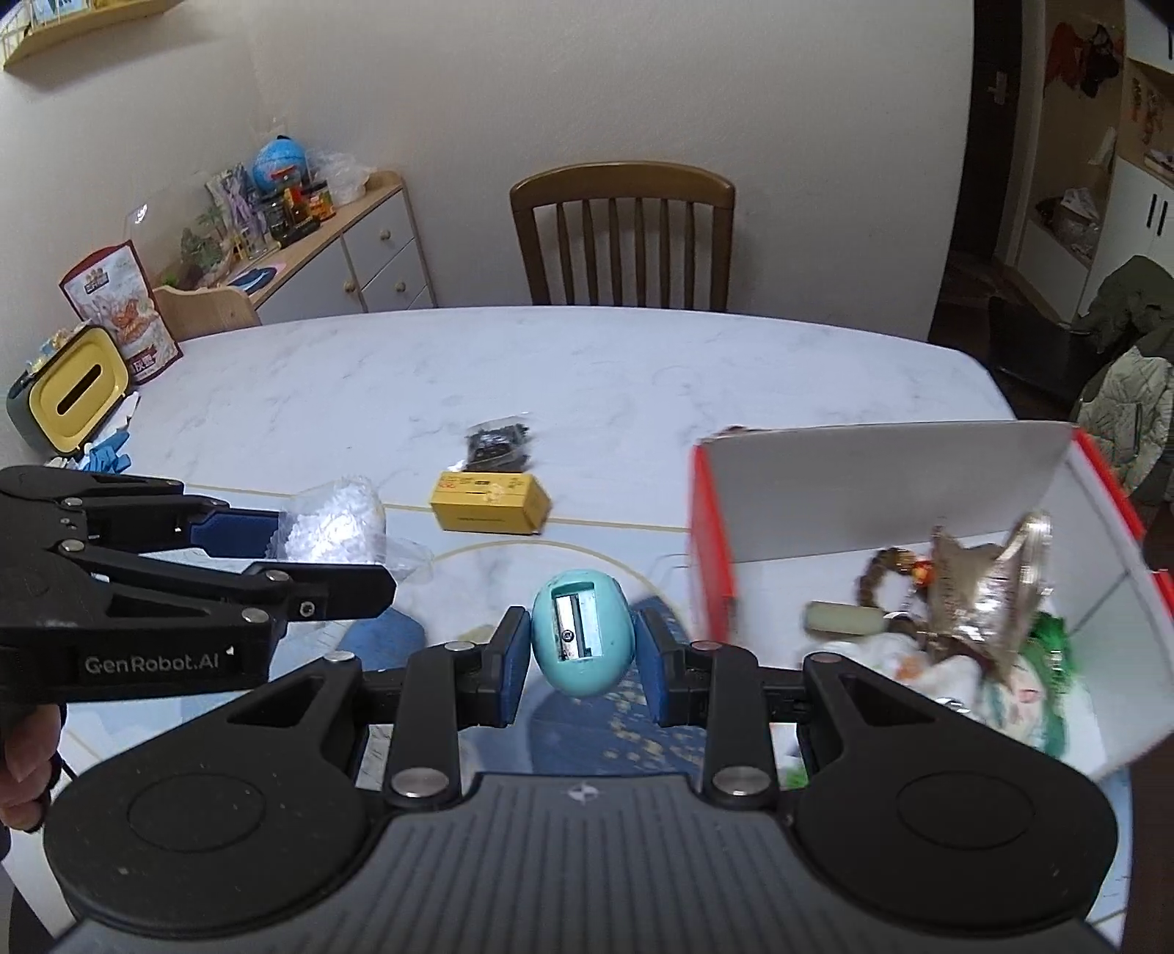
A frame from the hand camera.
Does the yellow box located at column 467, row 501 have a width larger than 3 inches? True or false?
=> false
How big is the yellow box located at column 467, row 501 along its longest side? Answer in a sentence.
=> The maximum extent of the yellow box located at column 467, row 501 is roughly 3.3 inches.
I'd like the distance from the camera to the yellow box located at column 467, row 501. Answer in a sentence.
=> Seen from the camera, the yellow box located at column 467, row 501 lies at a depth of 14.5 inches.
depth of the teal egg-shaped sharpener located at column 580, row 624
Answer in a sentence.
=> The camera is separated from the teal egg-shaped sharpener located at column 580, row 624 by 5.4 inches.
